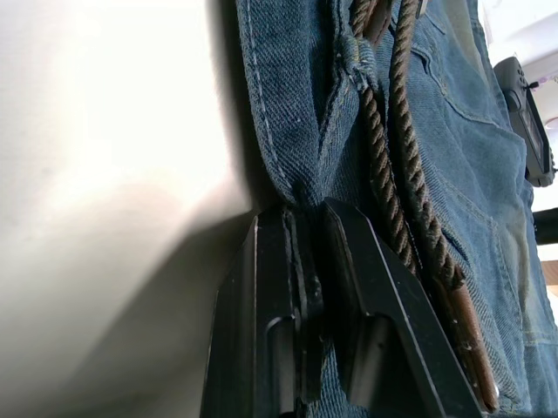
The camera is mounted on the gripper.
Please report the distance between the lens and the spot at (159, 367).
7.4 centimetres
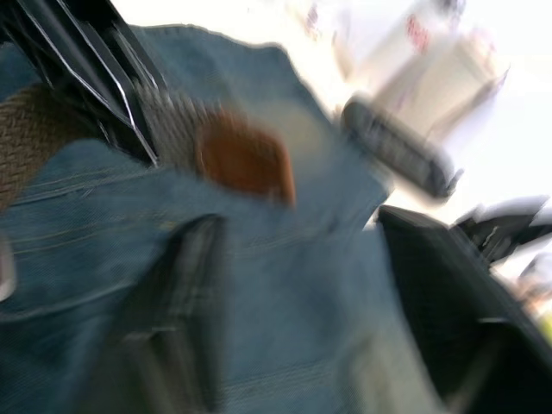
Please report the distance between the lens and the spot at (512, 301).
6.0 centimetres
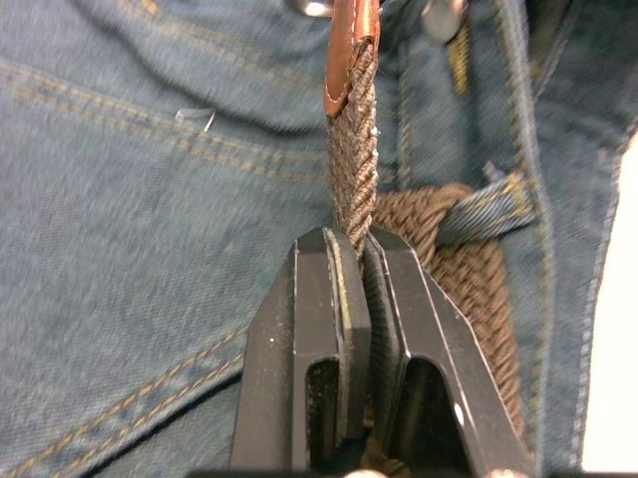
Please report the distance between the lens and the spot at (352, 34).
8.3 centimetres
